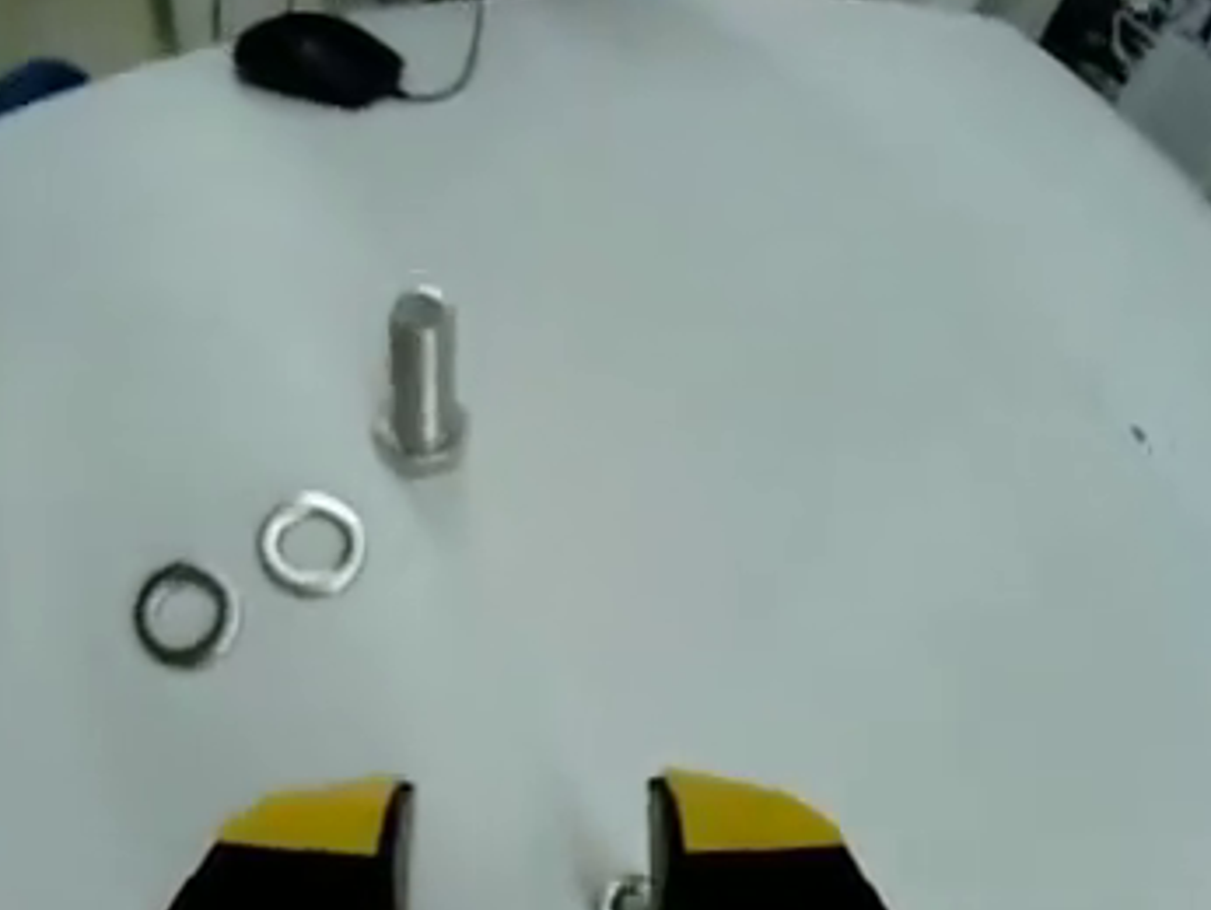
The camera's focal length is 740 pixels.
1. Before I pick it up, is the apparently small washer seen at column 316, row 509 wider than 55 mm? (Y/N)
N
